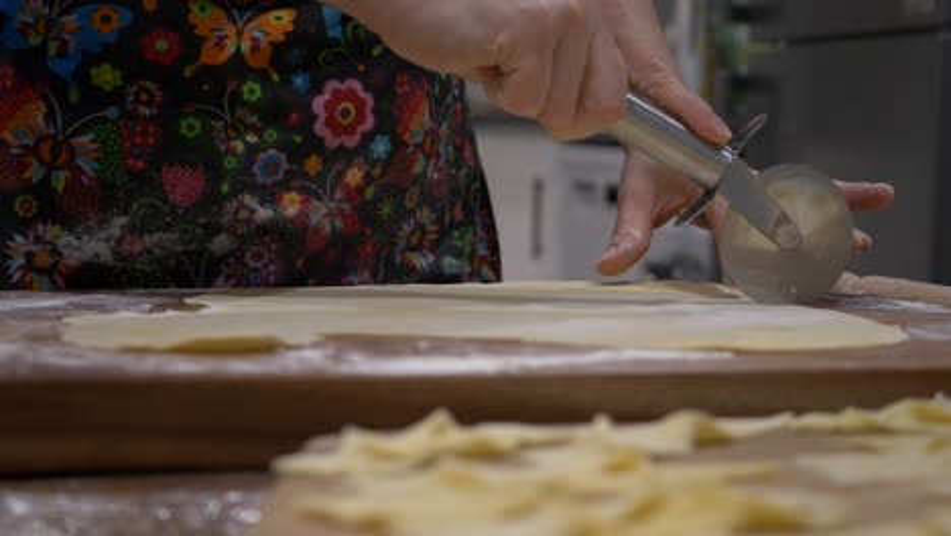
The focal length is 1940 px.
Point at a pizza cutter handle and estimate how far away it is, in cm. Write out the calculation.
Location: (671, 143)
Opposite edges: (624, 116), (724, 173)
Size in the image = sqrt((724 - 624)^2 + (173 - 116)^2) = 115 px
Actual size: about 5.7 cm
Depth = focal length * actual size / size in the image = 1940 * 5.7 / 115 = 96.2 cm
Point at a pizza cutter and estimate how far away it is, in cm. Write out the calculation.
Location: (761, 210)
Opposite edges: (628, 104), (838, 277)
Size in the image = sqrt((838 - 628)^2 + (277 - 104)^2) = 272 px
Actual size: about 13.8 cm
Depth = focal length * actual size / size in the image = 1940 * 13.8 / 272 = 98.4 cm
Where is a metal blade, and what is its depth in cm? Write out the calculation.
Location: (795, 262)
Opposite edges: (748, 295), (832, 181)
Size in the image = sqrt((832 - 748)^2 + (295 - 181)^2) = 142 px
Actual size: about 7.2 cm
Depth = focal length * actual size / size in the image = 1940 * 7.2 / 142 = 98.4 cm
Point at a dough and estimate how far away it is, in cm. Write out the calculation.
Location: (484, 319)
Opposite edges: (70, 319), (899, 331)
Size in the image = sqrt((899 - 70)^2 + (331 - 319)^2) = 829 px
Actual size: about 36.6 cm
Depth = focal length * actual size / size in the image = 1940 * 36.6 / 829 = 85.7 cm
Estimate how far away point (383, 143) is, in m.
1.030
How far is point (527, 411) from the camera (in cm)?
75.1
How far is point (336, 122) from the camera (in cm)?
101.3
